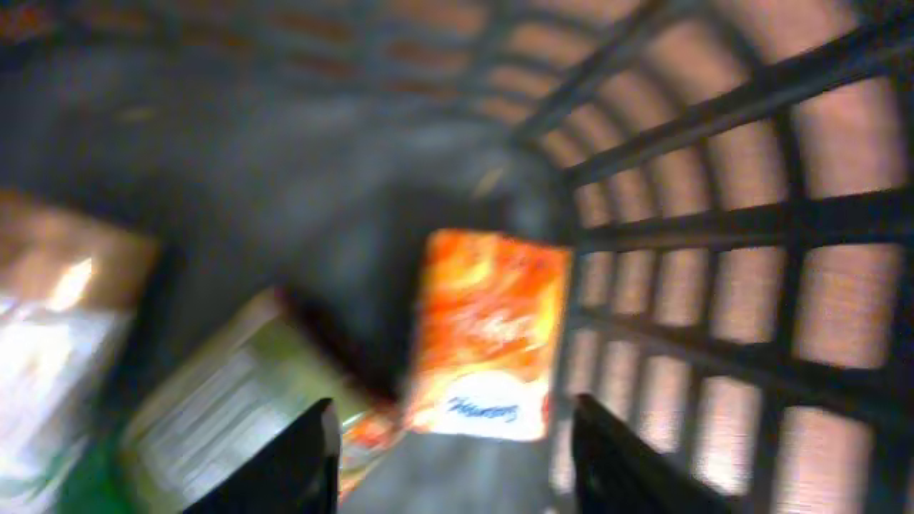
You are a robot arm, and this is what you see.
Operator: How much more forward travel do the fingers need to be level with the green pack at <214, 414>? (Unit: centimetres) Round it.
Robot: Close to 2 centimetres.
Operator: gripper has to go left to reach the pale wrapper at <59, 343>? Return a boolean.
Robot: true
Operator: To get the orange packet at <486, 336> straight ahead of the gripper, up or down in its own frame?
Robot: You'd move down.
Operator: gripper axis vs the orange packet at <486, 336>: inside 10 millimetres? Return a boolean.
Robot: false
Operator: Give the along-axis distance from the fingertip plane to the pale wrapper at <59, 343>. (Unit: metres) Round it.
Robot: Approximately 0.04 metres.
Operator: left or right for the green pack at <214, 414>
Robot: Left, as far as I can tell.
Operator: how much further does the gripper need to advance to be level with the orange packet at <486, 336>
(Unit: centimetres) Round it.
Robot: About 7 centimetres along the axis.
